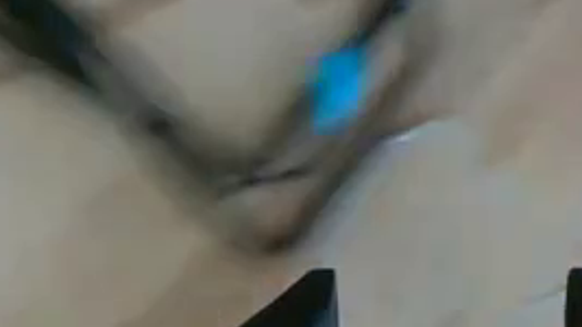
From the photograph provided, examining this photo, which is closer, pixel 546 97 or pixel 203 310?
pixel 203 310

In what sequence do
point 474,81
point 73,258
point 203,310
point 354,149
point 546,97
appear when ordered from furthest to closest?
point 546,97, point 474,81, point 354,149, point 203,310, point 73,258

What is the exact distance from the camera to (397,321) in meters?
0.309

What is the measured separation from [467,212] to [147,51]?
0.594 feet

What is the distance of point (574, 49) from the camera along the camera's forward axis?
459 millimetres

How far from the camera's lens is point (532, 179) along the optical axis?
398 millimetres

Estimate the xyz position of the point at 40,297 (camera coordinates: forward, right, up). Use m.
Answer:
(0.220, -0.073, -0.040)

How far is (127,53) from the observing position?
0.831 feet

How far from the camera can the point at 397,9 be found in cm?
34.8

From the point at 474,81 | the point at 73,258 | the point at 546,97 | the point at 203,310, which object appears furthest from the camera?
the point at 546,97

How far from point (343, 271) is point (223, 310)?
0.060 meters

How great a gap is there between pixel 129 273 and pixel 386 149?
5.36 inches

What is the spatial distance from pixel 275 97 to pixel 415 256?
0.100 metres

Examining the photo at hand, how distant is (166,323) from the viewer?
0.243m

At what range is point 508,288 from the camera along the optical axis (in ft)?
1.194

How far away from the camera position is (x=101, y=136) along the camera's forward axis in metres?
0.241

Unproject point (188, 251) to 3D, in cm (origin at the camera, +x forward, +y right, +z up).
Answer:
(25.3, -3.4, -3.1)

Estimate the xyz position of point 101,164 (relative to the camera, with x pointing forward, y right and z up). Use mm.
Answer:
(239, -60, 0)

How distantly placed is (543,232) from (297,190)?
0.593 feet

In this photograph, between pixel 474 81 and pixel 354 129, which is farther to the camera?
pixel 474 81

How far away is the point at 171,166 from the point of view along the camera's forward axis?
0.836ft

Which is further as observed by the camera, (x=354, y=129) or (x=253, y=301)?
(x=354, y=129)

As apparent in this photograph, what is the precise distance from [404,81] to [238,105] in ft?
0.329
